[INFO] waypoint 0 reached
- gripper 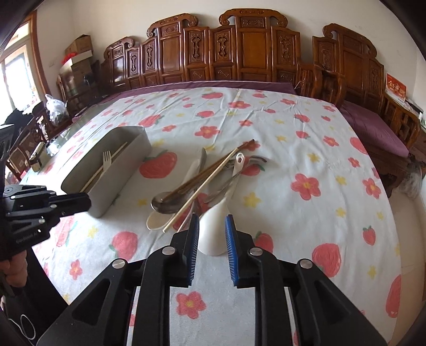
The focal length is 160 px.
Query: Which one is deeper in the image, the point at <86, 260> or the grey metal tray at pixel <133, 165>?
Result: grey metal tray at pixel <133, 165>
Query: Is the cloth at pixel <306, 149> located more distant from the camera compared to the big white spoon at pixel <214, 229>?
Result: yes
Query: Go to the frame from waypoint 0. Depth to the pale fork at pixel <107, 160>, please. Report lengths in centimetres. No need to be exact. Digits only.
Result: 32
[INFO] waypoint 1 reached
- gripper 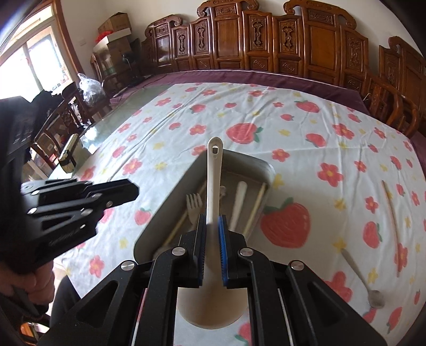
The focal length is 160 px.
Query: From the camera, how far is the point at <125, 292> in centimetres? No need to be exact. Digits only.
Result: 5
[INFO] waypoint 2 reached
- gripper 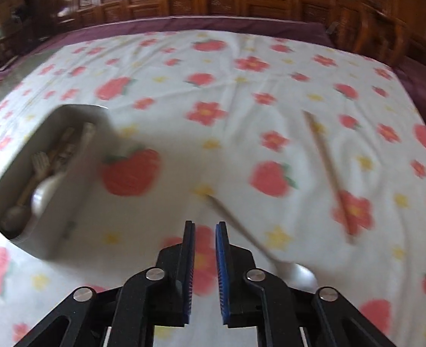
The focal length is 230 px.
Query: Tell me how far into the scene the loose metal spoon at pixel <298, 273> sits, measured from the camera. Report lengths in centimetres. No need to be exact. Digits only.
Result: 20
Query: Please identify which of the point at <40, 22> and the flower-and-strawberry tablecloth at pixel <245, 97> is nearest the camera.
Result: flower-and-strawberry tablecloth at pixel <245, 97>
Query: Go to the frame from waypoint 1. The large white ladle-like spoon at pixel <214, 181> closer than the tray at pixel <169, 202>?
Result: yes
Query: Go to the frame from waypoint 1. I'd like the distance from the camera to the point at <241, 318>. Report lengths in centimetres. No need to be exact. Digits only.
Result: 15
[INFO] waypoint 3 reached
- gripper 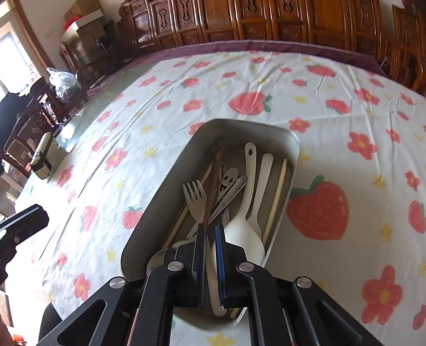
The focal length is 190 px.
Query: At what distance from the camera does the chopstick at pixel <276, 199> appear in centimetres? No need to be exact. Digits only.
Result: 20
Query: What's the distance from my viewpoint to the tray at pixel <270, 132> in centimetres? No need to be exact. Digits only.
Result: 20
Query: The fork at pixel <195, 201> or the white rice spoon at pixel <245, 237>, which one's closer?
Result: white rice spoon
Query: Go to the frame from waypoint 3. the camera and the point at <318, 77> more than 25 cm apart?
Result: yes
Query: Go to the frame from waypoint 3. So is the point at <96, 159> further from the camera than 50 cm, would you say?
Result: no
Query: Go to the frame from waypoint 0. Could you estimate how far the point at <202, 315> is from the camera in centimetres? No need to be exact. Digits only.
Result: 13
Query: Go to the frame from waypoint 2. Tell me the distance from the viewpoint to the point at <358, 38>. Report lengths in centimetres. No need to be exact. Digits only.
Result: 52
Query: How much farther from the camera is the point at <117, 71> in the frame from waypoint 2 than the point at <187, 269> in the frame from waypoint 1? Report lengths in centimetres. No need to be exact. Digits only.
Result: 38
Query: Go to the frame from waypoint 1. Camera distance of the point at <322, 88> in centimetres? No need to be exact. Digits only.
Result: 69
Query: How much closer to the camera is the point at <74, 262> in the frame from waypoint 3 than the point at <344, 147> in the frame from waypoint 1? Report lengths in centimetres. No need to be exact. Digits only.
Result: 7
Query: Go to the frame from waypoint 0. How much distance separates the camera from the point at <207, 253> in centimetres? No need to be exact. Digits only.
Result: 18
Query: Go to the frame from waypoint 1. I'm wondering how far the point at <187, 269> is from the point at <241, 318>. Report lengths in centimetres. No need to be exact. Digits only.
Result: 16
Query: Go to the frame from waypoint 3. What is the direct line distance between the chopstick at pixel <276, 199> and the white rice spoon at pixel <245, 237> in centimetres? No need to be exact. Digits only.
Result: 7
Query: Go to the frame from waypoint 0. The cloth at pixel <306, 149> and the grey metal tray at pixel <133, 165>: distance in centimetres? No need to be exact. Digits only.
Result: 35
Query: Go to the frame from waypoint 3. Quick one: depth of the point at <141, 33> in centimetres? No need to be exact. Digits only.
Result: 120
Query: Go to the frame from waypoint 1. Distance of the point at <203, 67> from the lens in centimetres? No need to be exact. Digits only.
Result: 117
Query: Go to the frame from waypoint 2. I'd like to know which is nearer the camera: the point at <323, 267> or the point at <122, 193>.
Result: point at <323, 267>
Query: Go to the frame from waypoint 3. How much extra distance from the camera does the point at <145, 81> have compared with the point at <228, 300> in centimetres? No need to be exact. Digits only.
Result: 48
